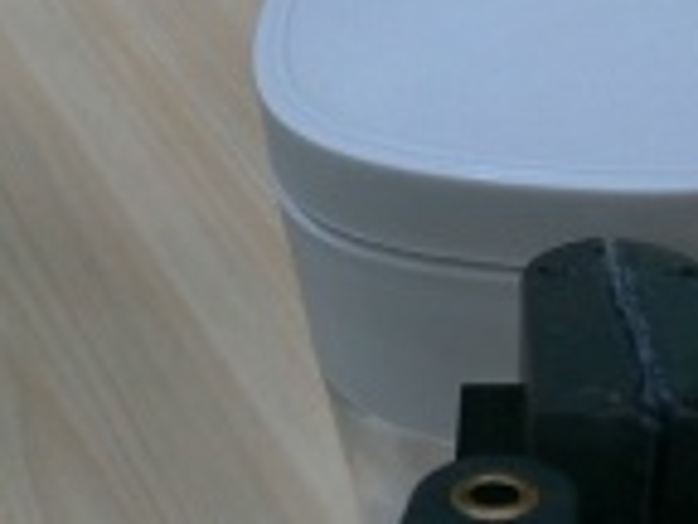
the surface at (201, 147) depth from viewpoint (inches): 11.5
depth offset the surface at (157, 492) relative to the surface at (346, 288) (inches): 4.3
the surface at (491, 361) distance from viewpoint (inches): 4.4
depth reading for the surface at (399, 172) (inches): 3.8
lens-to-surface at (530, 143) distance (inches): 3.7
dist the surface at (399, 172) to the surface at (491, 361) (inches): 1.1
